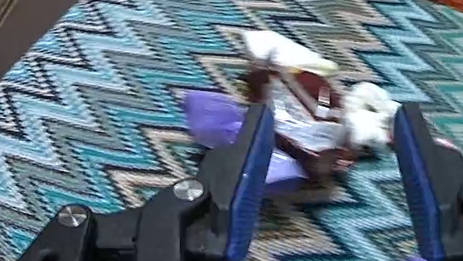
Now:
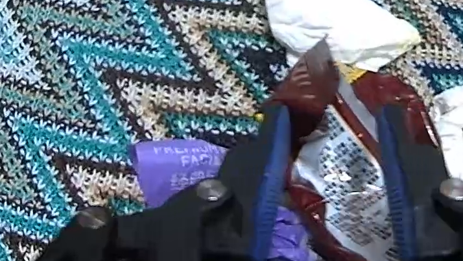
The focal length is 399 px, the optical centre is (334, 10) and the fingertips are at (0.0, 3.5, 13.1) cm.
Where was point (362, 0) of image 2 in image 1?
[303, 48]
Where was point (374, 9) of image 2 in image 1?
[310, 53]
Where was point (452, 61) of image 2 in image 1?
[363, 77]
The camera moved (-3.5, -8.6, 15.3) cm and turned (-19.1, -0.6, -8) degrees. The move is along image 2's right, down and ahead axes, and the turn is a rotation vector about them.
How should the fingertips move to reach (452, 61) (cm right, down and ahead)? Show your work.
In image 1: (363, 77)
Lens distortion: small
Without the rotation = (363, 77) rotated by (19.1, 0.6, 8) degrees = (367, -53)
Disparity in y = -53 - 61 = -114 px
Pixels from centre = -53 - 10 = -63 px
Depth = (focal length * move down - pixels from centre * move ahead) / disparity = (399 * (-8.6) - (-63) * 15.3) / (-114) = (-3431.4 - (-963.9)) / (-114) = -2467.5 / (-114) = 21.6 cm
Right of the camera: about 6.7 cm
Down from the camera: about 2.9 cm
Offset = (right, down, depth) - fingertips = (6.7, 2.9, 21.6) - (0.0, 3.5, 13.1) = (6.7, -0.6, 8.5) cm
Would closing now pinch that exact spot? no
